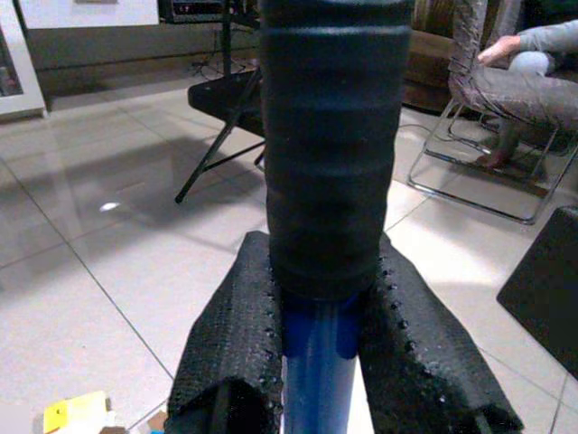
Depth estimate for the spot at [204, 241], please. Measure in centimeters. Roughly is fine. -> Depth: 98 cm.
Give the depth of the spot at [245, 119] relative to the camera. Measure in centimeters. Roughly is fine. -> The camera is 83 cm from the spot at [245, 119].
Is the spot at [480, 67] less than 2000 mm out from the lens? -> yep
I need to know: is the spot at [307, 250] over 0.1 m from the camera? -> nope
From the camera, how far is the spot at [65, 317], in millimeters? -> Close to 763 mm.
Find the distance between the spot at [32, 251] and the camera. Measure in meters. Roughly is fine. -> Roughly 0.89 m.
